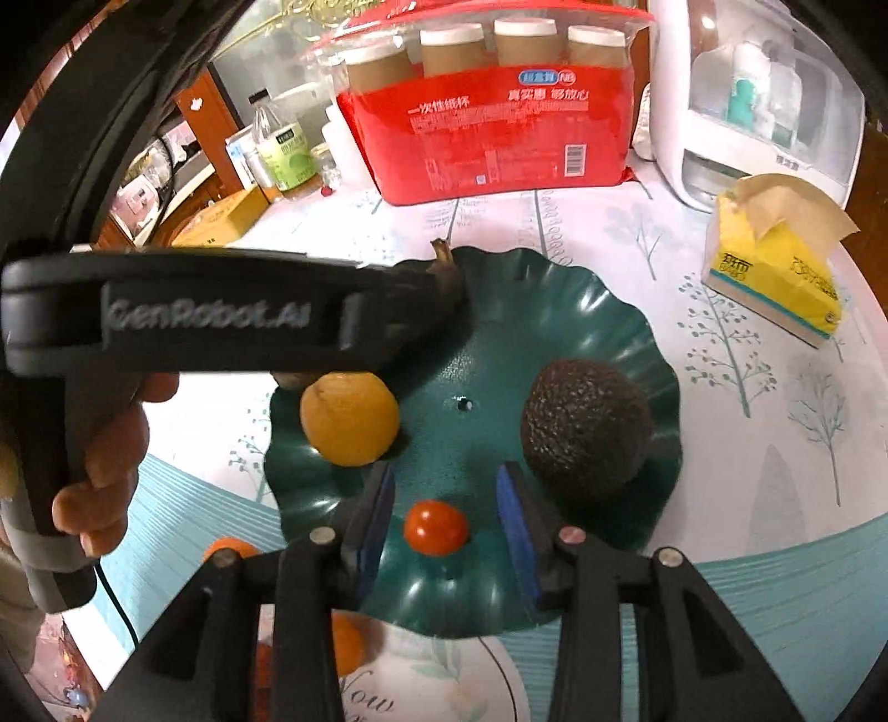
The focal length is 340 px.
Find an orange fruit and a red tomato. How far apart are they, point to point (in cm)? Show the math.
Orange fruit: at (349, 415), depth: about 15.5 cm
Red tomato: at (436, 530), depth: about 14.1 cm
Offset across the image: about 6.5 cm
Depth offset = 15.5 - 14.1 = 1.4 cm
Distance = sqrt(offset across the image^2 + depth offset^2) = sqrt(6.5^2 + 1.4^2) = 6.6 cm
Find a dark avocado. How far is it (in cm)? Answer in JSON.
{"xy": [587, 427], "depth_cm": 12.1}
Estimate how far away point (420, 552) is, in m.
0.144
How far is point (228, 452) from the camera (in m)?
0.219
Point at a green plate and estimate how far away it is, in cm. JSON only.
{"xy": [531, 311], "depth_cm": 21.4}
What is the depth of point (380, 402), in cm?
16.5
